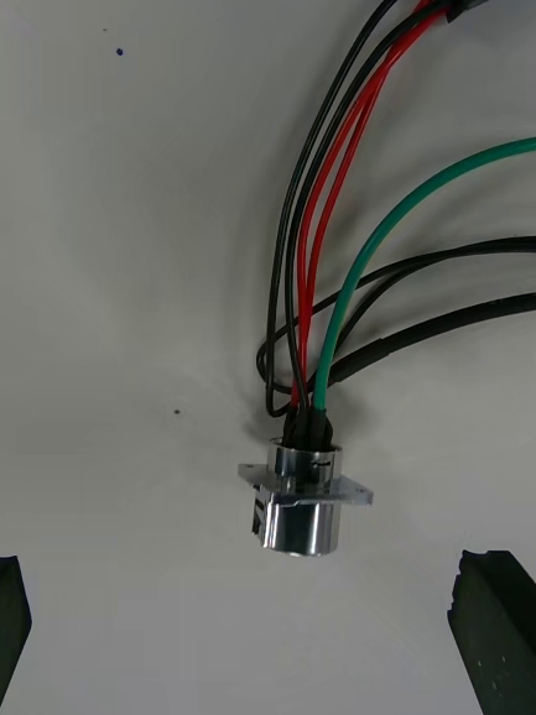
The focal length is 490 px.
viewer distance to pixel <425, 303>: 14.0 centimetres
camera-nearest of pixel <167, 605> and pixel <311, 124>: pixel <311, 124>
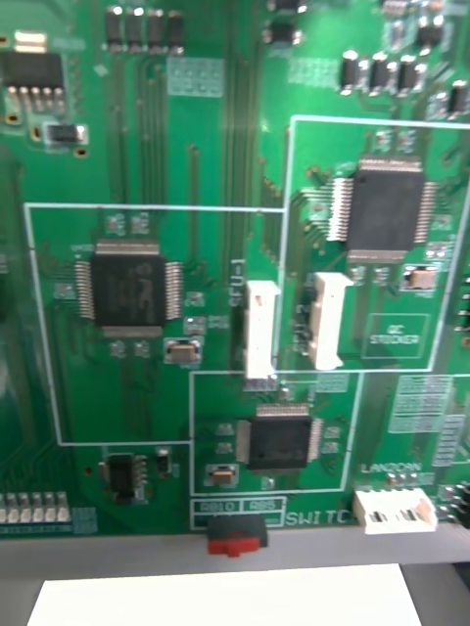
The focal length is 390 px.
viewer distance to pixel <335, 491>: 6.7 centimetres
camera-nearest of pixel <125, 42> and pixel <68, 559>: pixel <125, 42>
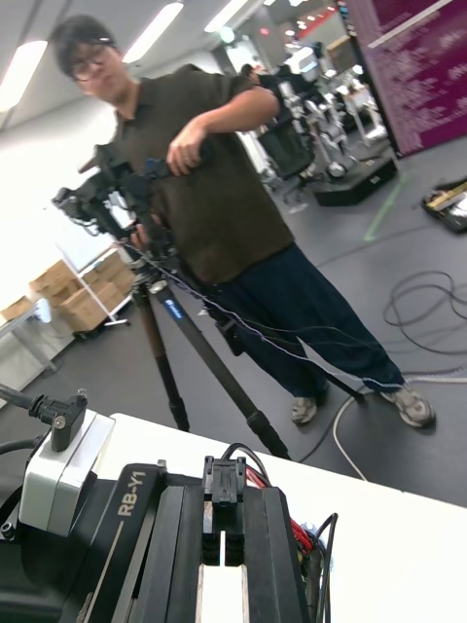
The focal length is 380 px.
viewer distance to pixel <60, 228>: 445.1 centimetres
camera-nearest of pixel <69, 153> and pixel <413, 489>: pixel <413, 489>
